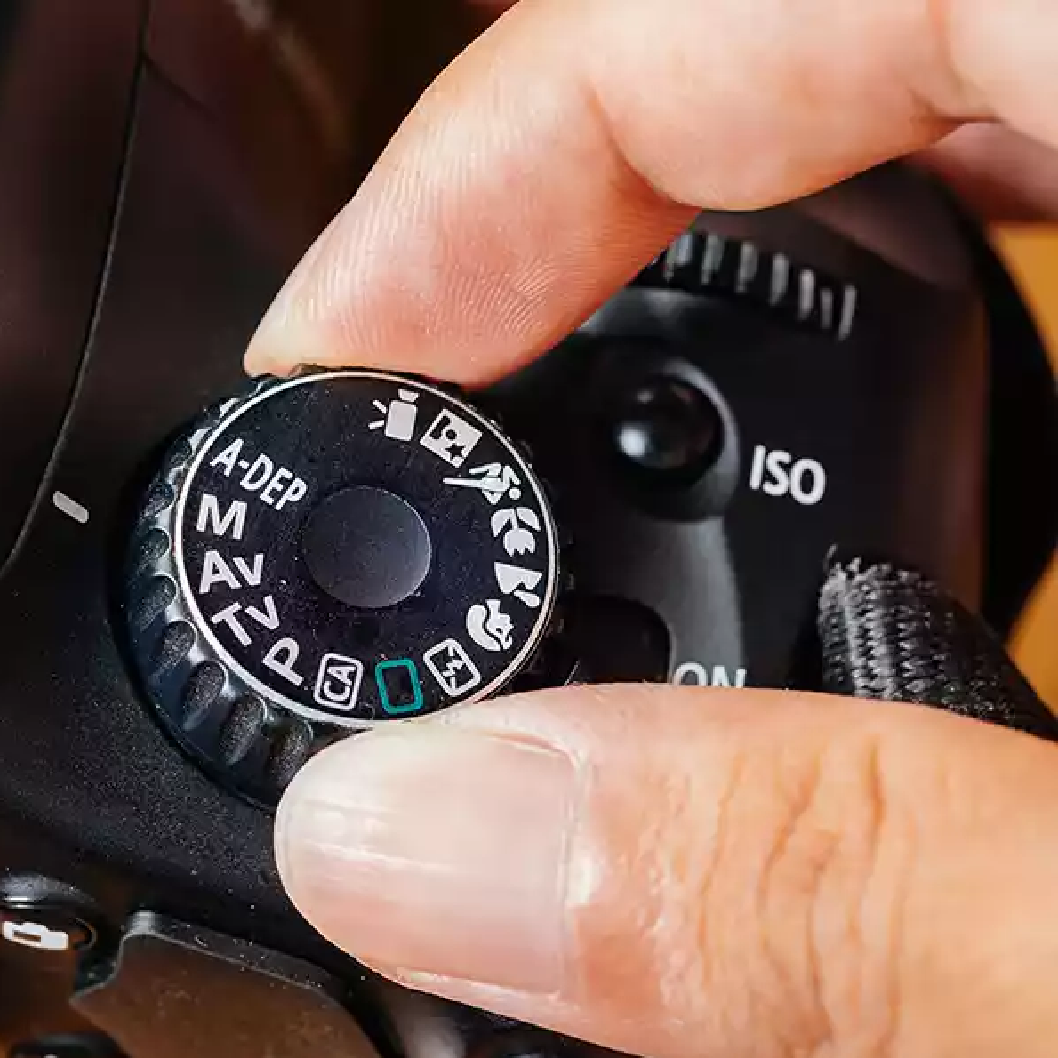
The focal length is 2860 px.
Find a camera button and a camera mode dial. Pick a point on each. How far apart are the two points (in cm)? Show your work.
Camera button: at (38, 927), depth: about 15.1 cm
Camera mode dial: at (335, 569), depth: about 14.4 cm
Gap across the image: about 2.4 cm
Depth gap = 15.1 - 14.4 = 0.7 cm
Total distance = sqrt(gap across the image^2 + depth gap^2) = sqrt(2.4^2 + 0.7^2) = 2.5 cm
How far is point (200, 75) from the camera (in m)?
0.161
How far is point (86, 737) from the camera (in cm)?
14.7
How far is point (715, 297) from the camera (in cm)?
16.6
